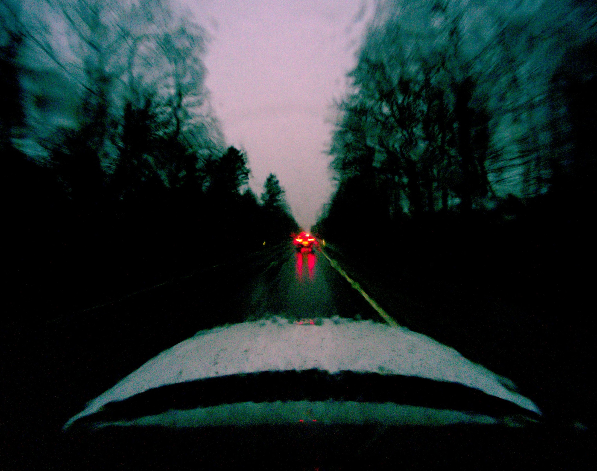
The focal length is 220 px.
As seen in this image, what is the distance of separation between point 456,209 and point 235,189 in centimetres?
2091

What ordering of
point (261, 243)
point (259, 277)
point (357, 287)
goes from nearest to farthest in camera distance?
1. point (357, 287)
2. point (259, 277)
3. point (261, 243)

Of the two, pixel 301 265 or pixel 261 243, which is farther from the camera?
pixel 261 243

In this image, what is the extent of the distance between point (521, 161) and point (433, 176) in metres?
6.63

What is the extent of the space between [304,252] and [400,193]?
11325 millimetres

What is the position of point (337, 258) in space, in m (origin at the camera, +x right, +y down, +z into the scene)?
(2.29, 1.58, 14.90)

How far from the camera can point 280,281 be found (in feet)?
24.5

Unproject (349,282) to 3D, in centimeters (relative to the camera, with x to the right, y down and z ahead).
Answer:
(159, 162, 765)

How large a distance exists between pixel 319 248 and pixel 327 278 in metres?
13.9

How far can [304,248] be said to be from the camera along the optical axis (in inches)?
857

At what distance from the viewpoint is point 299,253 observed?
21.7 m

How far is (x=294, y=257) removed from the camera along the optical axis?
21714 mm

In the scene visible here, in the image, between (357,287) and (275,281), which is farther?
(275,281)

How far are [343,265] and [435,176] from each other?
10.8 meters

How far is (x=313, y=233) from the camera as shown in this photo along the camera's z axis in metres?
21.6

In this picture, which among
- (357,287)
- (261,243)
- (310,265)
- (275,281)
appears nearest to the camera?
(357,287)

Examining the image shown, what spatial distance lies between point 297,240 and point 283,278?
13.8 meters

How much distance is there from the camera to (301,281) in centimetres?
729

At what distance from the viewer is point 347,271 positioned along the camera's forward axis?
31.6ft

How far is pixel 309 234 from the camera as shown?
852 inches

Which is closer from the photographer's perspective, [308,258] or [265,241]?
[308,258]

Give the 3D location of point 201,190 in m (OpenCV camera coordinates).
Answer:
(-11.13, -4.71, 24.68)

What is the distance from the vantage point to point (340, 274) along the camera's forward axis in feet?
29.6
